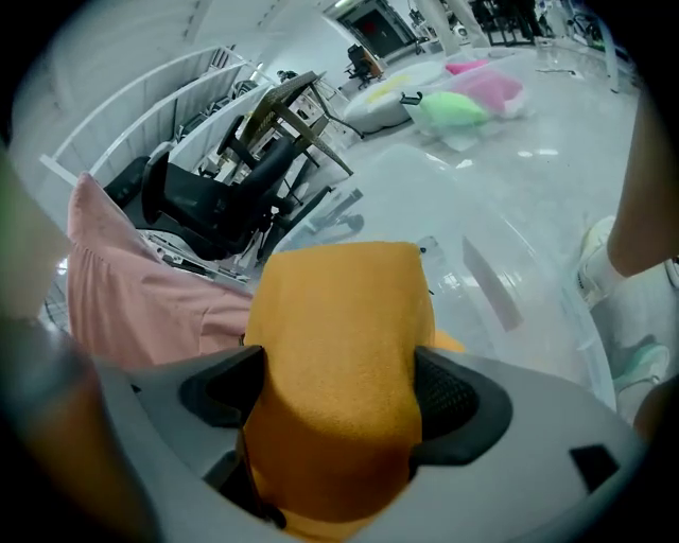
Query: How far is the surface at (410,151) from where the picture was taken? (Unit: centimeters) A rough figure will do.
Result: 25 cm
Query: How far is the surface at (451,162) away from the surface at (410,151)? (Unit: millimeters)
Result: 445 mm
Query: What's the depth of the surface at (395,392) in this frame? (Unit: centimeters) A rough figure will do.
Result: 7 cm
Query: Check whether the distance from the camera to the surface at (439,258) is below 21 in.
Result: Yes
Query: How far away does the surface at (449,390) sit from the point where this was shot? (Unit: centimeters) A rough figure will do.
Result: 5 cm
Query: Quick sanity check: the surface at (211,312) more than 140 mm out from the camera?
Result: Yes
